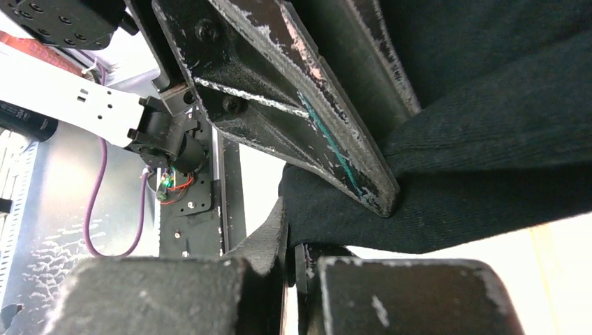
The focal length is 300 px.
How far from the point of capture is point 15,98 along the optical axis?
1.063 feet

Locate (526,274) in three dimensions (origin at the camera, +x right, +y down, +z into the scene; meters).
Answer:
(0.262, 0.120, 0.339)

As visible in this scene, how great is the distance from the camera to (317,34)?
0.082 metres

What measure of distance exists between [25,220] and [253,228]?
51.9cm

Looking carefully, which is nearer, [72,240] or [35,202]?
[72,240]

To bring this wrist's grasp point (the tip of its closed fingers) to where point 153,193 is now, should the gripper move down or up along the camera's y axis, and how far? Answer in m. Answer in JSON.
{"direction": "down", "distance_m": 0.028}

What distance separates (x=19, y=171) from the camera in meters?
0.674

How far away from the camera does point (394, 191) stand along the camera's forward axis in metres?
0.086

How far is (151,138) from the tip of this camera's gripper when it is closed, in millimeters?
316

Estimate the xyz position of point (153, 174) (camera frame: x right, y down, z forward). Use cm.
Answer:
(-25.7, 1.1, 54.7)

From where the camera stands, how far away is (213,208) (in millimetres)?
488

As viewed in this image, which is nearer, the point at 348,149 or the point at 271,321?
the point at 271,321

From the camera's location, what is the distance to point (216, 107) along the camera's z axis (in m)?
0.116

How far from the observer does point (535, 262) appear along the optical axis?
339 mm

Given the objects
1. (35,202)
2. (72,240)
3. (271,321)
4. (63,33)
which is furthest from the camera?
(35,202)

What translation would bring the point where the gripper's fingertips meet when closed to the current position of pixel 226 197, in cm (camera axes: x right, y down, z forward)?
(-11.1, 3.2, 34.9)

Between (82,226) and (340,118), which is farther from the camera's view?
(82,226)

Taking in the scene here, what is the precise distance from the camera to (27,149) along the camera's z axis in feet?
2.272

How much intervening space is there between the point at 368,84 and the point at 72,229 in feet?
2.210

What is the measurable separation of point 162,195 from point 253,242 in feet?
1.570

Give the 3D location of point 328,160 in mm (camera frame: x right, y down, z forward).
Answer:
(11, -3, 99)

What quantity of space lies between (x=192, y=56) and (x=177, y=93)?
2.5 centimetres

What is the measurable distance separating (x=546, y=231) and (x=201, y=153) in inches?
19.19

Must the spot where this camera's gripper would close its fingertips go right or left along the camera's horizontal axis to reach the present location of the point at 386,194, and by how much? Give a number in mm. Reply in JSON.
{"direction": "right", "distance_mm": 28}

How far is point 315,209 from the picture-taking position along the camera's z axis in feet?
0.355

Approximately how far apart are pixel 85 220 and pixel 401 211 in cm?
60.7

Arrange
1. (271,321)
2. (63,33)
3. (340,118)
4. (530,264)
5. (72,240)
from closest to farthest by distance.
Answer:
(271,321) < (340,118) < (63,33) < (530,264) < (72,240)
